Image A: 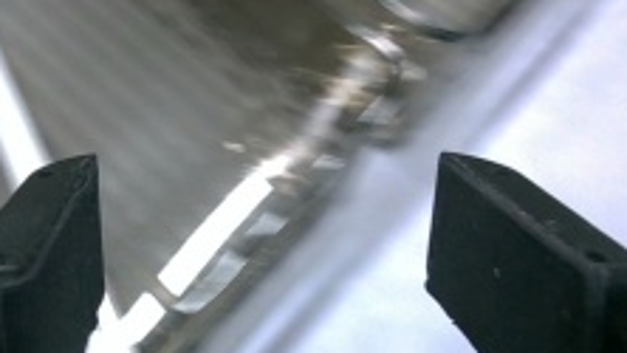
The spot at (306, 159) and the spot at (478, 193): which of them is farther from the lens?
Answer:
The farther one is the spot at (306, 159).
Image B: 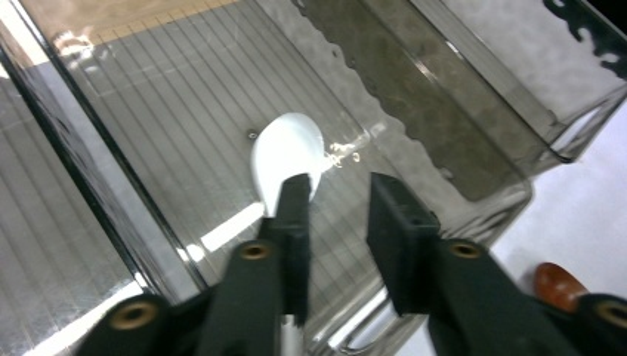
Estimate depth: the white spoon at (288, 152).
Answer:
20.3 cm, roughly.
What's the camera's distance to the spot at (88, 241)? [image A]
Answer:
I'd say 8.7 cm.
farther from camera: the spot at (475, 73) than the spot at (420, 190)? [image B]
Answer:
no
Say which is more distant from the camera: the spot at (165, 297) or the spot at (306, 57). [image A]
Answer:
The spot at (306, 57) lies farther out.
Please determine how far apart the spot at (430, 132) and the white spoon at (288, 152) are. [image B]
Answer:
8.9 cm
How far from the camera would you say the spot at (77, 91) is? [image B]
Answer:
About 19.9 cm.
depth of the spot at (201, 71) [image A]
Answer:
About 24.3 cm from the camera.
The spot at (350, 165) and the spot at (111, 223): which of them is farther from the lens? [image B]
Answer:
The farther one is the spot at (350, 165).
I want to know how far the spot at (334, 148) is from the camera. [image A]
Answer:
I'd estimate 23.9 cm.
